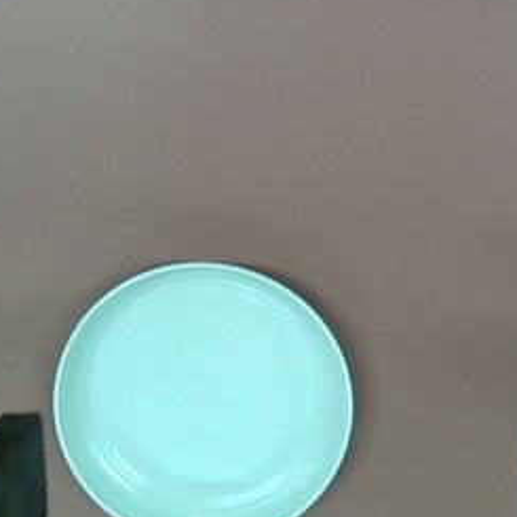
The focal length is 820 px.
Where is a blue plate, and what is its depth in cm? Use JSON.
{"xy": [201, 389], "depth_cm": 55.7}
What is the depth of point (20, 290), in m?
0.56
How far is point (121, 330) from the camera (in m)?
0.55
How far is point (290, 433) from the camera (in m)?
0.56
